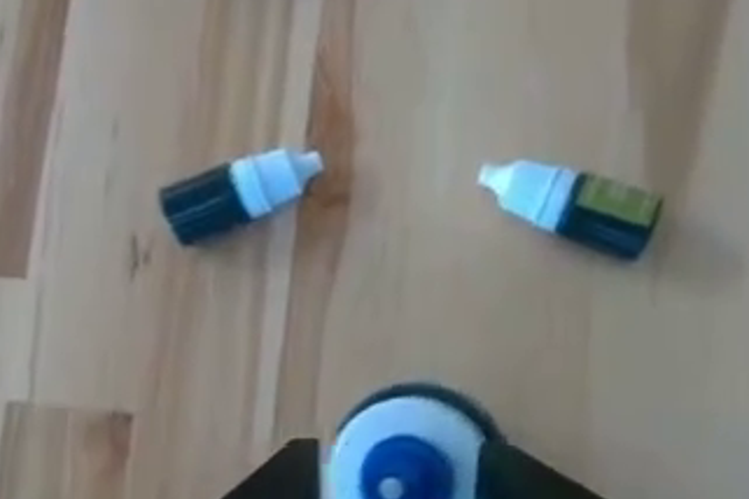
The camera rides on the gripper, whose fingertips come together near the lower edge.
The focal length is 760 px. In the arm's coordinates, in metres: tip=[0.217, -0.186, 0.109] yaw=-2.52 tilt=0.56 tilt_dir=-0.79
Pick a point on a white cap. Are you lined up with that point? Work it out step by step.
White cap: at (402, 483)
Going straight down, the gripper lands at: (411, 482)
Offset right in the image ≈ -0.001 m
Offset up in the image ≈ 0.000 m
Image right, in the arm's axes = (cos(yaw), sin(yaw)) = (cos(-2.52), sin(-2.52)) = (-0.813, -0.582)
Image up, in the arm's axes = (-sin(yaw), cos(yaw)) = (0.582, -0.813)
Move = offset right * image right + offset up * image up = -0.001 * (-0.813, -0.582) + 0.000 * (0.582, -0.813) = (0.001, 0.001) m
Goal = tip + move = (0.217, -0.186) + (0.001, 0.001) = (0.218, -0.185) m
Distance to move = sqrt(0.001^2 + 0.001^2) = 0.001 m
Lined up (within 0.02 m)? 0.001 < 0.02, so yes
